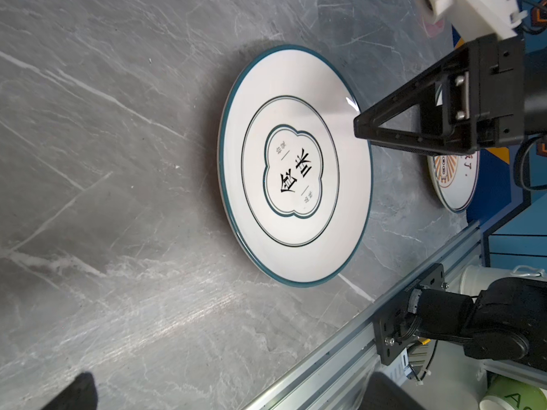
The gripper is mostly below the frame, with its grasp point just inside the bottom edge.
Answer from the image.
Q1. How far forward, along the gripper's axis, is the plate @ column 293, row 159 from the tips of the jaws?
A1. The fingertips would draw level with the plate @ column 293, row 159 after a forward move of 20.8 centimetres.

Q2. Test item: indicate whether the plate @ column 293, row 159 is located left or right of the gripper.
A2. The side of the gripper that the plate @ column 293, row 159 is on is the right.

